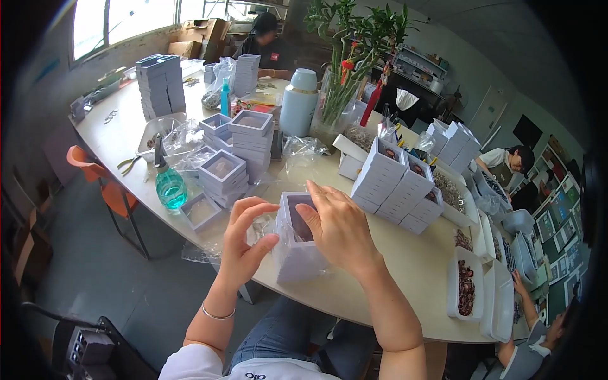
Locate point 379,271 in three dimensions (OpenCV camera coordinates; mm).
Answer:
(103, 93, 217)

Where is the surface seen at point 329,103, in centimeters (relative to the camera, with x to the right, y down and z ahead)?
(10.2, -30.0, 57.1)

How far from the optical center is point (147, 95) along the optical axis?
21.65 inches

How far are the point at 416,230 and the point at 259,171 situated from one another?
50.6 cm

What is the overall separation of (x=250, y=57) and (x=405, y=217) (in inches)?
35.13

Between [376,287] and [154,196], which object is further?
[154,196]

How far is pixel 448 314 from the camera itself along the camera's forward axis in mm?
366

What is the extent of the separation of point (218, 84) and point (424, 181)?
857 millimetres

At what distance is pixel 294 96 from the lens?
623 mm

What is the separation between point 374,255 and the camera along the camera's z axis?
22.7 centimetres

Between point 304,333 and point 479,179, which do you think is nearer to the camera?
point 304,333

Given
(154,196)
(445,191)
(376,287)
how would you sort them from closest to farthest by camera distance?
(376,287) → (154,196) → (445,191)

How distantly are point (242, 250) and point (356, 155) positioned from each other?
0.47m

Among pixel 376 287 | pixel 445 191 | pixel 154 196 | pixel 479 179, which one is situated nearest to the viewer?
pixel 376 287

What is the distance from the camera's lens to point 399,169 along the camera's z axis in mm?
421

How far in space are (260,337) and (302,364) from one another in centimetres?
16.8

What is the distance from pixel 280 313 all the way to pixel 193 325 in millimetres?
348

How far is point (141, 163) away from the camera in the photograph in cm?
50.8

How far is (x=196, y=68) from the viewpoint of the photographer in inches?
41.74

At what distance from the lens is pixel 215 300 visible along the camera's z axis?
0.25 meters

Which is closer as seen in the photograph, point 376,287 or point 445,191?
point 376,287

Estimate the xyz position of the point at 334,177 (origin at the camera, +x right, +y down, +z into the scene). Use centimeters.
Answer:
(12.3, -6.6, 63.5)

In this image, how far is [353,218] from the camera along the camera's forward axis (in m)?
0.24
